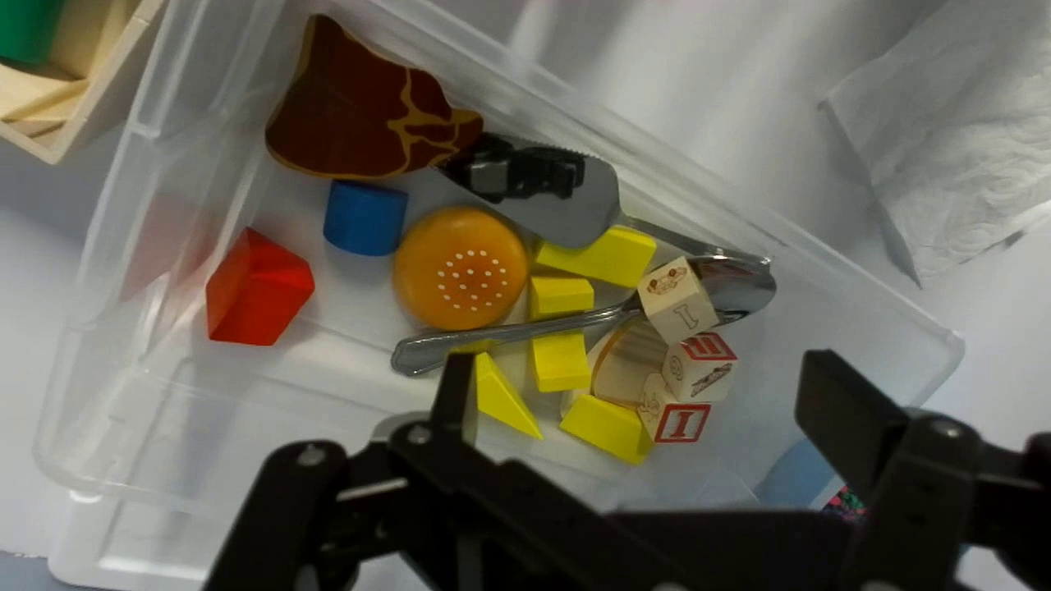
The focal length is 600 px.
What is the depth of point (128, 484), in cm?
34.0
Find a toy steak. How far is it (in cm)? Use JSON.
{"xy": [353, 107], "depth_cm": 26.0}
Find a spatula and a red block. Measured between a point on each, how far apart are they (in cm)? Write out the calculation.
Spatula: at (575, 201), depth ≈ 30.2 cm
Red block: at (259, 288), depth ≈ 27.2 cm
Difference in the image plane ≈ 15.1 cm
Depth difference = 30.2 - 27.2 = 3.0 cm
Total distance = √(difference in the image plane² + depth difference²) = √(15.1² + 3.0²) = 15.4 cm
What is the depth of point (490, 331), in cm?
33.7
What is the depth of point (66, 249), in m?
0.28
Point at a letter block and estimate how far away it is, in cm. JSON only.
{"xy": [677, 304], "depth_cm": 32.1}
